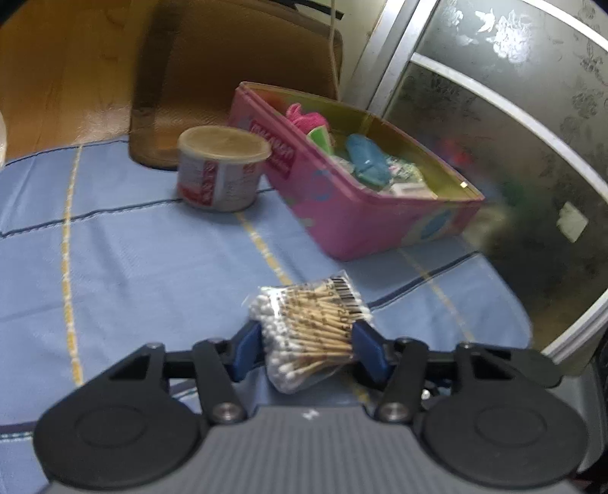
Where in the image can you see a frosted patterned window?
(502, 117)

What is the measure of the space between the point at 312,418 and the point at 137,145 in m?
0.344

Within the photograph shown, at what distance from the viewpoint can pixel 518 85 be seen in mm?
336

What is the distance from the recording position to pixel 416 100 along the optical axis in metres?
0.507

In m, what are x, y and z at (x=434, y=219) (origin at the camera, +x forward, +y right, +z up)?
(0.284, 0.135, 0.044)

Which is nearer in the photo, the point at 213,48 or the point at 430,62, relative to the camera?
the point at 213,48

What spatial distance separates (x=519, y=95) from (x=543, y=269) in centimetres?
33.1

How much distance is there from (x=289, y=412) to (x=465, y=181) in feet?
1.465

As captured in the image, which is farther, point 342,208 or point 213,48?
point 213,48

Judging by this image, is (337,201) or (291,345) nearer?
(291,345)

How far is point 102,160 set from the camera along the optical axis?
235mm

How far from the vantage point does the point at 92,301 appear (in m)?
0.132

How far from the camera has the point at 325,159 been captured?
21.9 cm

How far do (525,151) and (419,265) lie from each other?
1.165 feet

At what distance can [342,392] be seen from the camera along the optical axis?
0.155 m

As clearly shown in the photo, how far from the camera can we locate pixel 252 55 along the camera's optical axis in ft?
1.122

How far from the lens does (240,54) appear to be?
12.99 inches

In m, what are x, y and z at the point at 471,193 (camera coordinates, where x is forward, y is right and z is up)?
(0.383, 0.253, 0.104)
